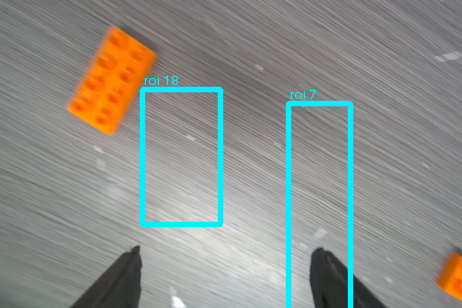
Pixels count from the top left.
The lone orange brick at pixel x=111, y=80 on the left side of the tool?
yes
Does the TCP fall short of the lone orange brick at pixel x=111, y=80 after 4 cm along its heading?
yes
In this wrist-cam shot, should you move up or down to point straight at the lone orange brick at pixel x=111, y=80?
up
